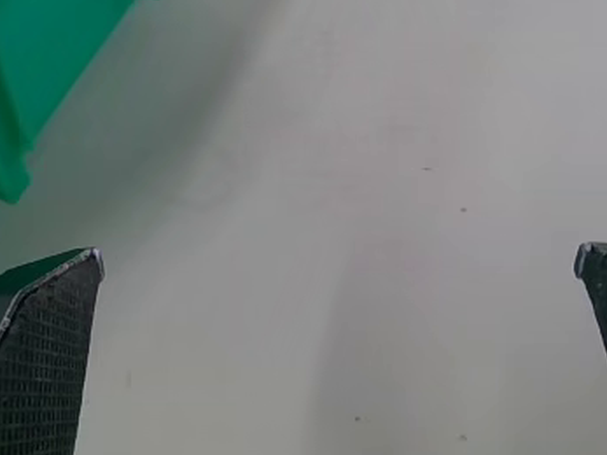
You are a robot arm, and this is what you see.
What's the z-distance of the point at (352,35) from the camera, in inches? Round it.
10 inches
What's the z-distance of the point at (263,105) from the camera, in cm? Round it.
24 centimetres
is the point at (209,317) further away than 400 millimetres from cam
no
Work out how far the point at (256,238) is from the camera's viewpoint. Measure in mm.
215 millimetres
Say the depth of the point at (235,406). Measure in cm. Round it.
19 centimetres
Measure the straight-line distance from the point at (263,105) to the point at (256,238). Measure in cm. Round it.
5 centimetres
